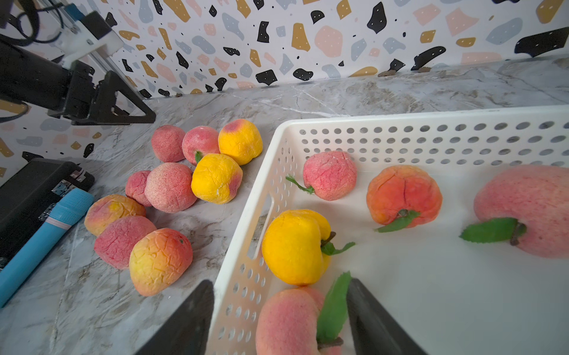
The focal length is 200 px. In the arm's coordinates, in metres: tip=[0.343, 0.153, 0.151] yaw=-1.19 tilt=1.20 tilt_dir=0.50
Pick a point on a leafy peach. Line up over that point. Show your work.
Leafy peach: at (289, 322)
Spot straight below the gripper: (310, 317)
Offset right in the picture ≈ -0.015 m
Offset up in the picture ≈ -0.004 m
Picture right, in the arm's axes = (cos(yaw), sin(yaw)) = (cos(-1.19), sin(-1.19)) = (0.372, -0.928)
Picture up, in the arm's axes = (-sin(yaw), cos(yaw)) = (0.928, 0.372)
Move = offset right * picture right + offset up * picture up = -0.015 * (0.372, -0.928) + (-0.004) * (0.928, 0.372) = (-0.009, 0.012) m
Goal = tip + move = (0.343, 0.153) + (-0.009, 0.012) = (0.334, 0.165) m
Length of the move = sqrt((-0.009)^2 + 0.012^2) = 0.015 m
Lined up before the move (within 0.02 m)? 0.015 < 0.02, so yes
